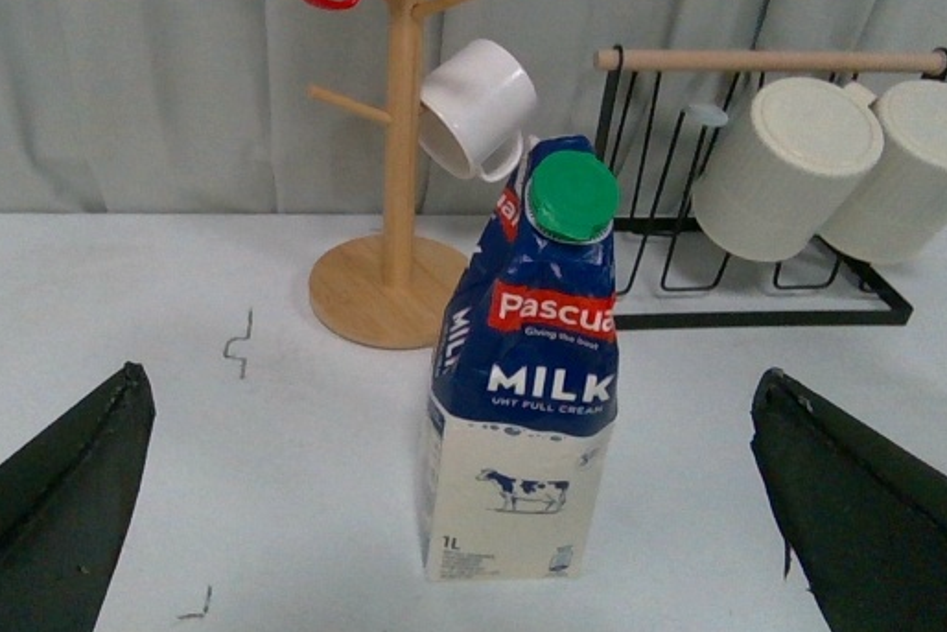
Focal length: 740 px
In its own frame, the gripper should go toward the milk @ column 524, row 404 by 4.8 centimeters to the right and 12.6 centimeters down.
The forward distance from the fingertips along the approach axis to the milk @ column 524, row 404 is 12.4 centimeters.
